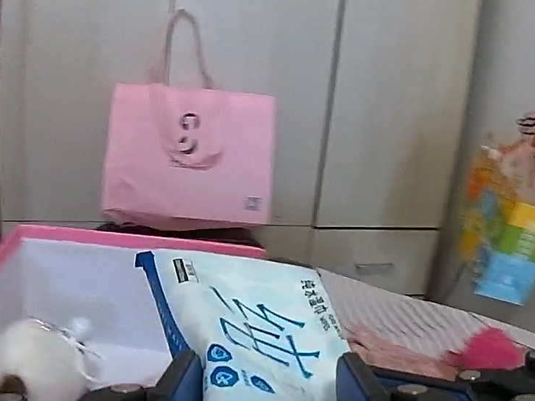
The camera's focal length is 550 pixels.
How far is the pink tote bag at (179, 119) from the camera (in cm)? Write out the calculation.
Real size ≈ 31.5 cm
Edges: (110, 115), (274, 125)
Size in pixels = sqrt((274 - 110)^2 + (125 - 115)^2) = 164 px
Depth = focal length * real size / size in pixels = 550 * 31.5 / 164 = 105.6 cm
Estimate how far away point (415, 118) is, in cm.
121.3
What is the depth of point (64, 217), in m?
1.114
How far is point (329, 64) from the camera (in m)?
1.119
